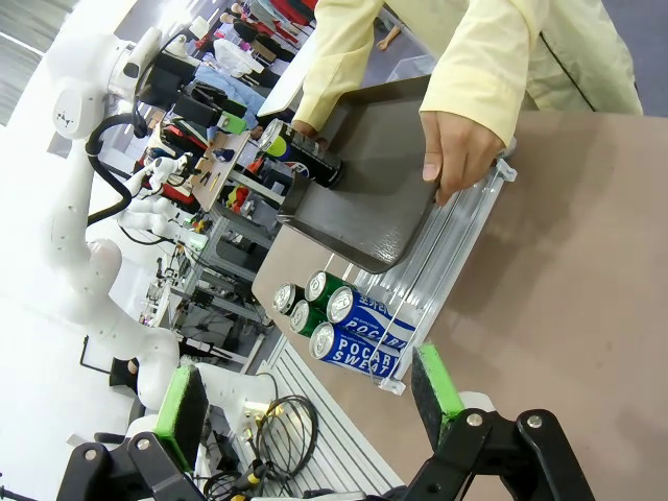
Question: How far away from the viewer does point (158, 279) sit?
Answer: 114.0in.

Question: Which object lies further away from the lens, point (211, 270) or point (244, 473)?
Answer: Point (211, 270).

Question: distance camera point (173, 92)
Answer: 18.4in.

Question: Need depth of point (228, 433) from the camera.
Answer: 45.7in.

